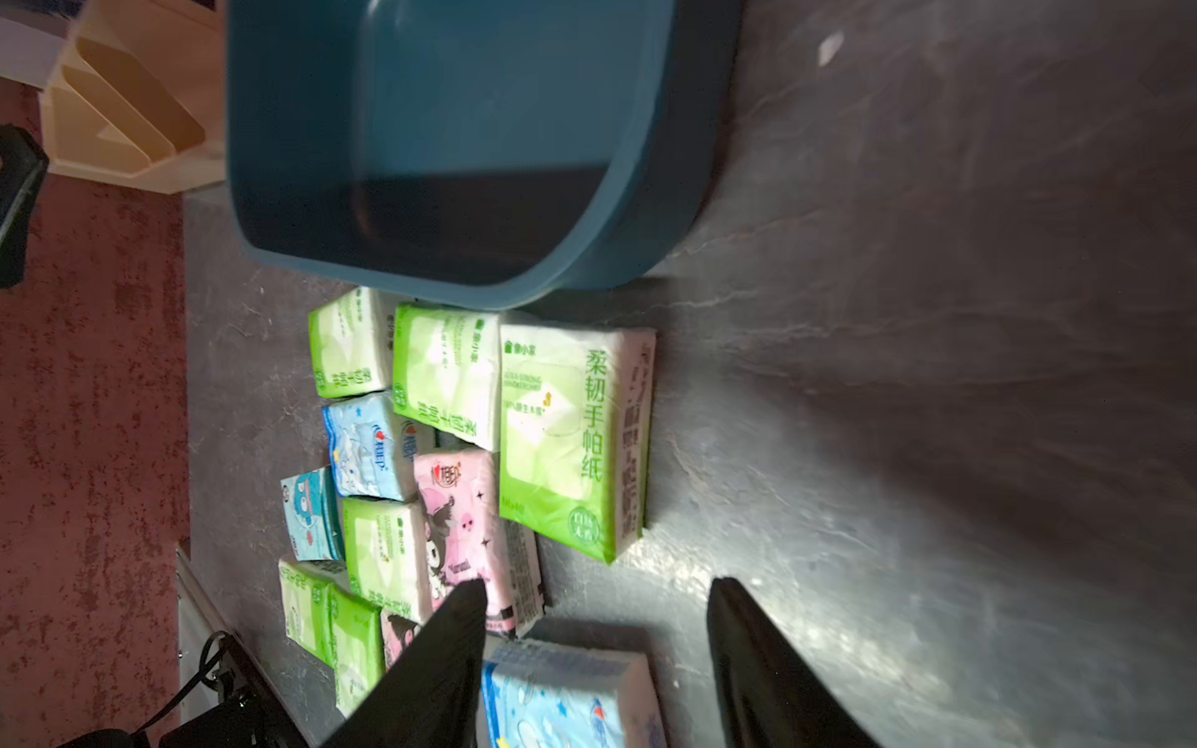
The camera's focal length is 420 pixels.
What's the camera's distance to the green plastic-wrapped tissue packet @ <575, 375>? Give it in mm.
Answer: Approx. 143 mm.
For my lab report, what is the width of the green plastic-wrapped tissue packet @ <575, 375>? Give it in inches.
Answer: Approx. 2.2 in.
